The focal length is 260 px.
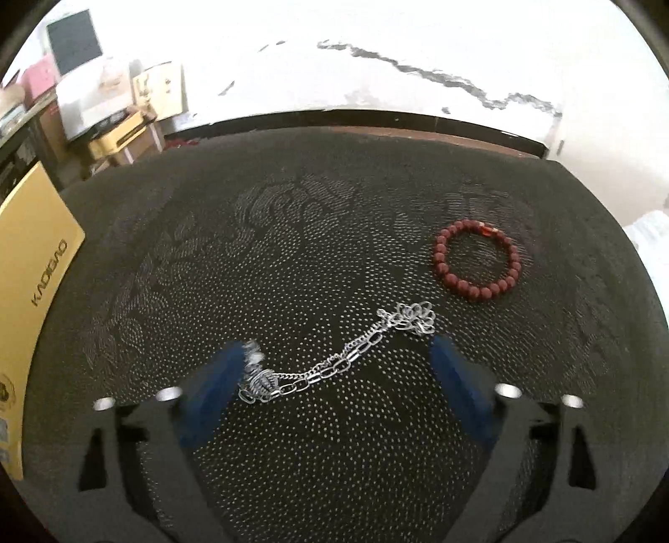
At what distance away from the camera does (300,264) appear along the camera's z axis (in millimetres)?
152

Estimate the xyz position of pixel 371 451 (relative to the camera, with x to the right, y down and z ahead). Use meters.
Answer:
(0.016, 0.079, 0.091)

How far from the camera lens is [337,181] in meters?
0.200

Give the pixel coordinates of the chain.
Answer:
(334,367)

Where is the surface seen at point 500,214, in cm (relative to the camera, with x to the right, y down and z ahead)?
(13.7, -4.7, 17.7)

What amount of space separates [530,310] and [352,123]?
4.591 ft

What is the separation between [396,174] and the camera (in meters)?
0.206

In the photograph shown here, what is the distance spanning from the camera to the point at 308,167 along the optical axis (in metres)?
0.215

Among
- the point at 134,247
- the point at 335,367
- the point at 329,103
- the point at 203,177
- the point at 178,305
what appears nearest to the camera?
the point at 335,367

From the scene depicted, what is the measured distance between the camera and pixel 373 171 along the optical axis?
20.9cm

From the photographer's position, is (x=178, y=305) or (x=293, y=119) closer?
(x=178, y=305)

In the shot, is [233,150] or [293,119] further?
[293,119]

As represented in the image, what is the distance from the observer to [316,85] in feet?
3.538

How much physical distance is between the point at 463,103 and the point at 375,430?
1.540 metres

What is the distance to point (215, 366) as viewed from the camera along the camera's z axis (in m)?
0.087

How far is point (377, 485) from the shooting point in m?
0.081

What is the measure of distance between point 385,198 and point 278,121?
1.371m

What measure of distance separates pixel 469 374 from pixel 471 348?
40 mm
